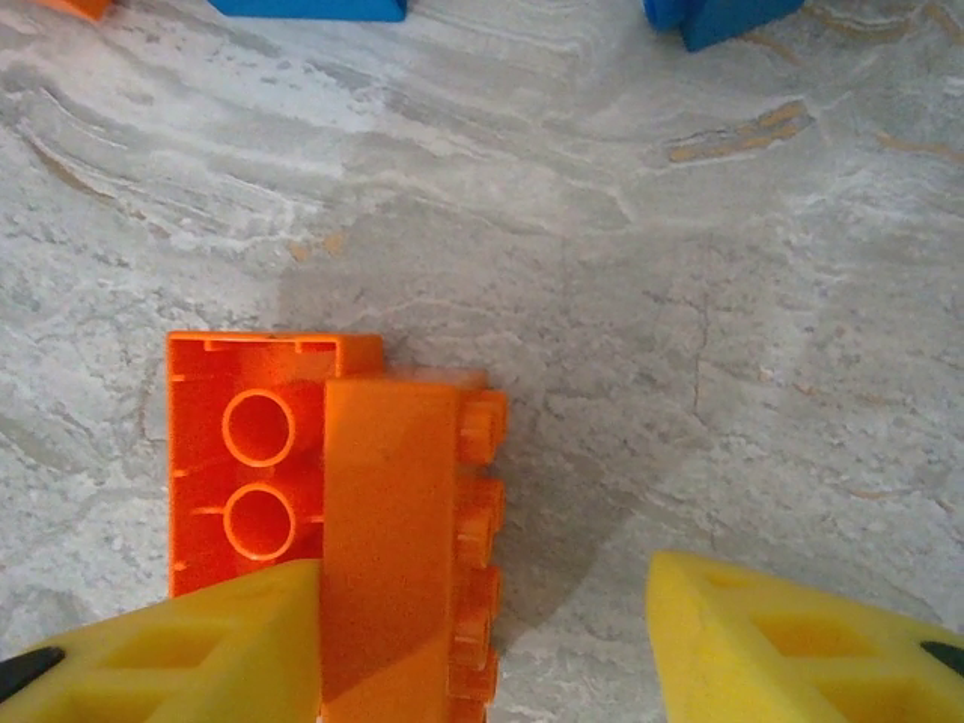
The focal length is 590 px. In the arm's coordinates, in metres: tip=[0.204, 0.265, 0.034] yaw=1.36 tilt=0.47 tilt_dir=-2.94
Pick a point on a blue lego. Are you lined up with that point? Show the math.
Blue lego: at (708, 23)
Where the gripper would land: (490, 584)
Error right in the picture ≈ 0.036 m
Error up in the picture ≈ 0.090 m
Picture right, in the arm's axes = (cos(yaw), sin(yaw)) = (cos(1.36), sin(1.36)) = (0.209, 0.978)
Picture up, in the arm's axes = (-sin(yaw), cos(yaw)) = (-0.978, 0.209)
Move = error right · picture right + error up · picture up = 0.036 · (0.209, 0.978) + 0.090 · (-0.978, 0.209) = (-0.080, 0.054) m
Target = tip + move = (0.204, 0.265) + (-0.080, 0.054) = (0.124, 0.319) m
Distance to move = √((-0.080)² + 0.054²) = 0.097 m
Lined up (within 0.02 m)? 0.097 ≥ 0.02, so no
